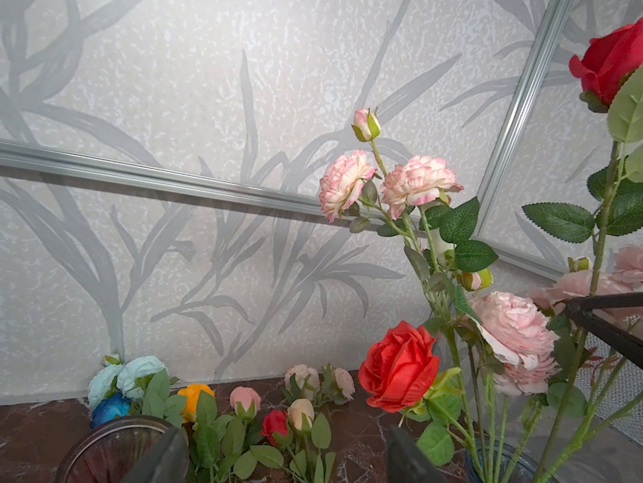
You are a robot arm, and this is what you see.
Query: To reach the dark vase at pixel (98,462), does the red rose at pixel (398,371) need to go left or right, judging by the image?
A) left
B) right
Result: A
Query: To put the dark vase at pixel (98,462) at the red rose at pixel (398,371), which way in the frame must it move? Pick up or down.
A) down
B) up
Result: B
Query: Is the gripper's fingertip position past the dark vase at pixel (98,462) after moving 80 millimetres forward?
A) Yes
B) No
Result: B
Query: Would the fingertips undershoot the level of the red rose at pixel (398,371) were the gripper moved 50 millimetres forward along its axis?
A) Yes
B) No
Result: A
